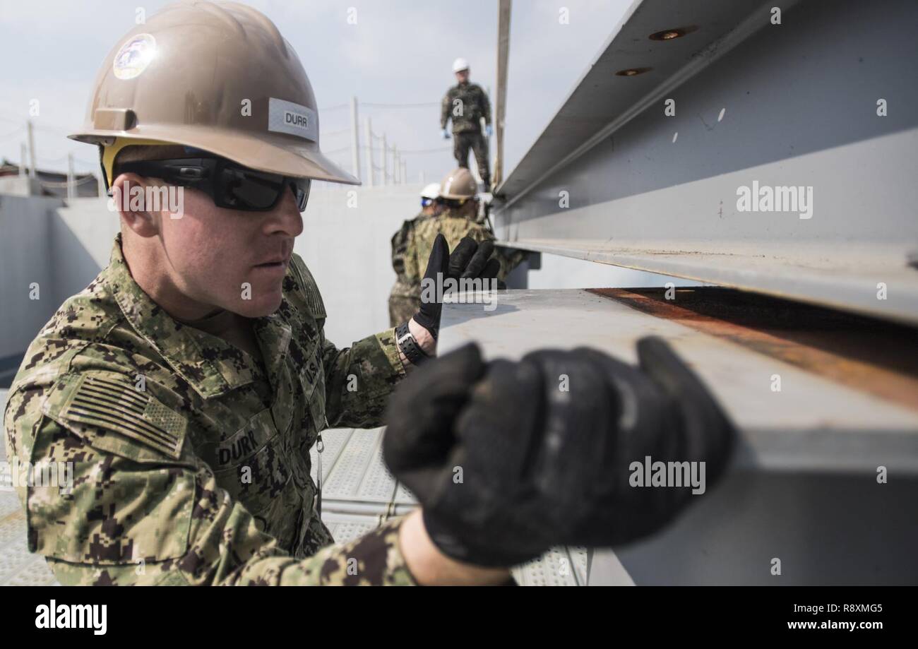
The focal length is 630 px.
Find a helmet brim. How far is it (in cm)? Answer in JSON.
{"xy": [238, 150], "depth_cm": 53.1}
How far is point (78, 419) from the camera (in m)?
0.453
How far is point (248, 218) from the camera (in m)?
0.539
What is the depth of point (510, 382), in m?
0.280
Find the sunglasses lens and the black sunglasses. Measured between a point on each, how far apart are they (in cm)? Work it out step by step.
Sunglasses lens: at (250, 188), depth: about 53.5 cm
Black sunglasses: at (224, 182), depth: about 52.6 cm
Difference in the image plane: about 1.9 cm
Depth difference = 53.5 - 52.6 = 0.9 cm
Distance = sqrt(difference in the image plane^2 + depth difference^2) = sqrt(1.9^2 + 0.9^2) = 2.1 cm
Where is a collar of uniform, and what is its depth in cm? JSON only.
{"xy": [177, 337], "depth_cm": 56.1}
